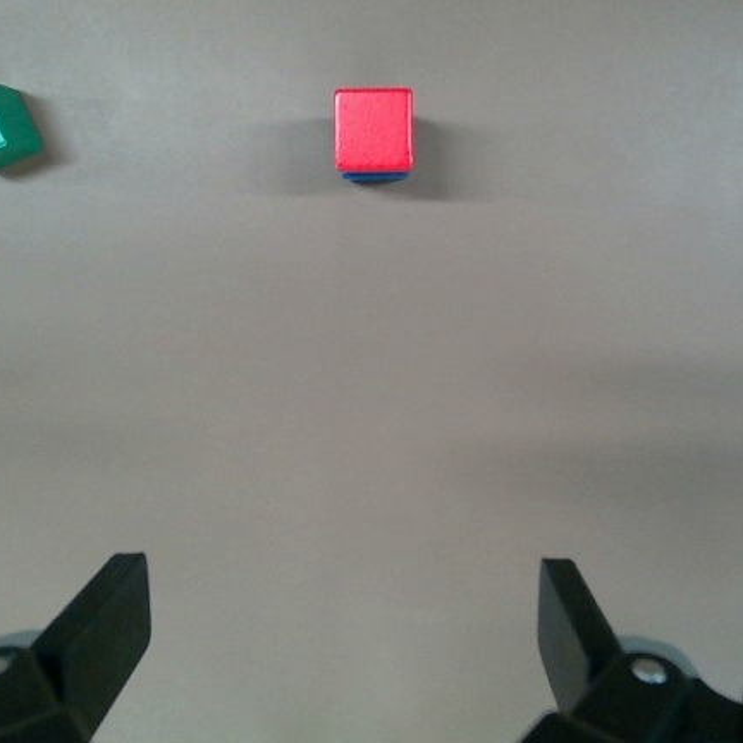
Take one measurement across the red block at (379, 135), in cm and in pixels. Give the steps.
True size ≈ 5.0 cm
Endpoints: (334, 135), (413, 135)
Apparent size = 413 - 334 = 79 px
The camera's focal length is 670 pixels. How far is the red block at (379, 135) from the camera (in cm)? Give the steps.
Depth = focal length * true size / apparent size = 670 * 5.0 / 79 = 42.4 cm
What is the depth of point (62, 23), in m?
0.498
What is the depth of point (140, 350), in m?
0.543
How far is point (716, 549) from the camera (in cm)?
56.6
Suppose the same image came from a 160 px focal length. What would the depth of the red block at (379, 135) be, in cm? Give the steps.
Depth = focal length * true size / apparent size = 160 * 5.0 / 79 = 10.1 cm
